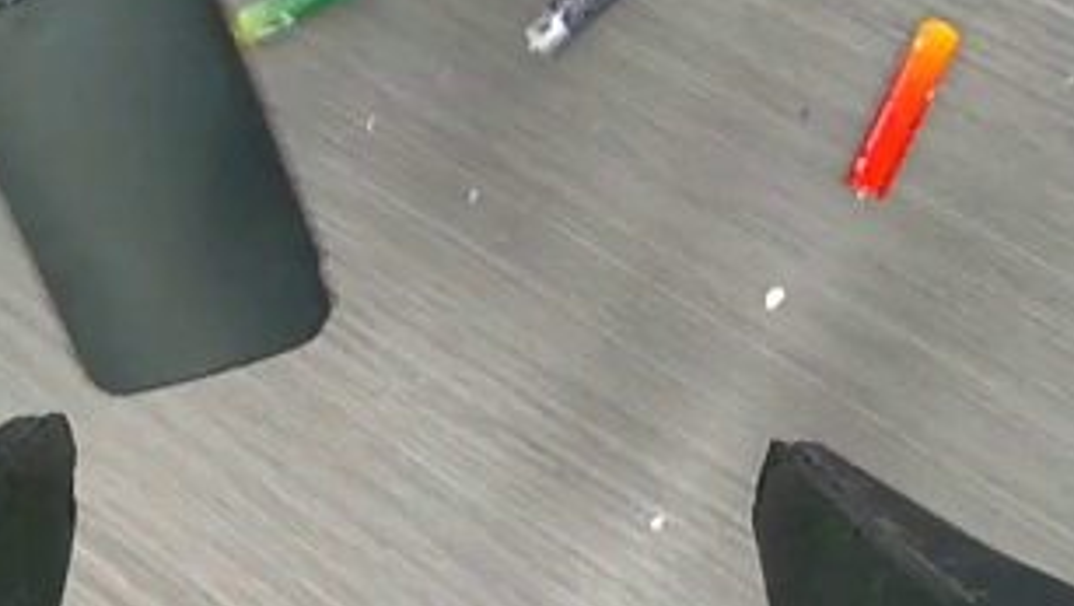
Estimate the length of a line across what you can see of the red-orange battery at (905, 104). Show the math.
True span ≈ 4.4 cm
Opposite edges: (860, 195), (946, 23)
Span in pixels = √((946 − 860)² + (195 − 23)²) = 192 px
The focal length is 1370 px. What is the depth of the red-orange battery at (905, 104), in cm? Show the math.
Distance = focal length × true span ÷ span in pixels = 1370 × 4.4 ÷ 192 = 31.4 cm
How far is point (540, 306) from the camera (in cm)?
34.9
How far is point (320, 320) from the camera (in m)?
0.19
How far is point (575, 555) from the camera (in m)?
0.34
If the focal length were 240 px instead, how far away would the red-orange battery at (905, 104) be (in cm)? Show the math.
Distance = focal length × true span ÷ span in pixels = 240 × 4.4 ÷ 192 = 5.5 cm
